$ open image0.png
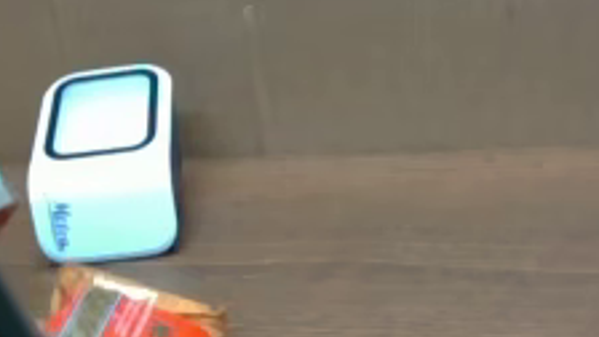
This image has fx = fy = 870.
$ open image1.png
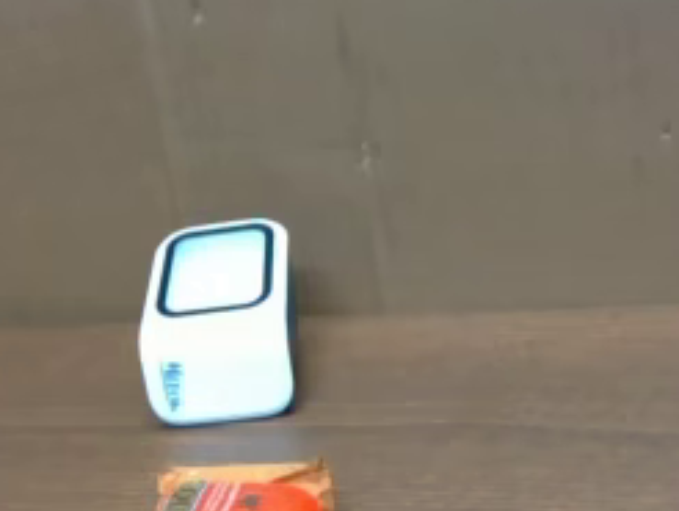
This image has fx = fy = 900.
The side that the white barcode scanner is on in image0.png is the left.
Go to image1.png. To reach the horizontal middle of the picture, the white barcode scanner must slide right.
